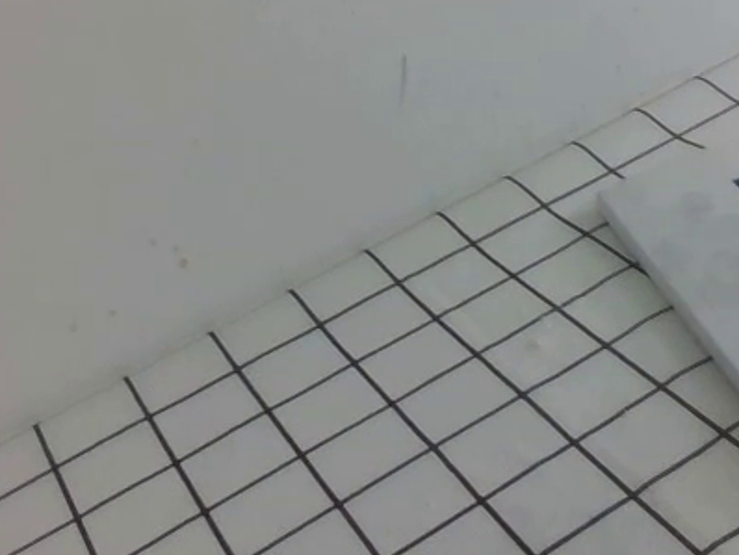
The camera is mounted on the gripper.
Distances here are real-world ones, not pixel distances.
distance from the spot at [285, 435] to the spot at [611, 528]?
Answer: about 17.4 cm
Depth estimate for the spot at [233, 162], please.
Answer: about 57.7 cm
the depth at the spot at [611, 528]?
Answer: about 45.9 cm
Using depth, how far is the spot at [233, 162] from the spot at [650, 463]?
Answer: about 25.5 cm
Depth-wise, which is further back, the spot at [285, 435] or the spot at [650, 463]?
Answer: the spot at [285, 435]
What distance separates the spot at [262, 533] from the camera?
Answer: about 50.8 cm
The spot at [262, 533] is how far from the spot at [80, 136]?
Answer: about 20.0 cm
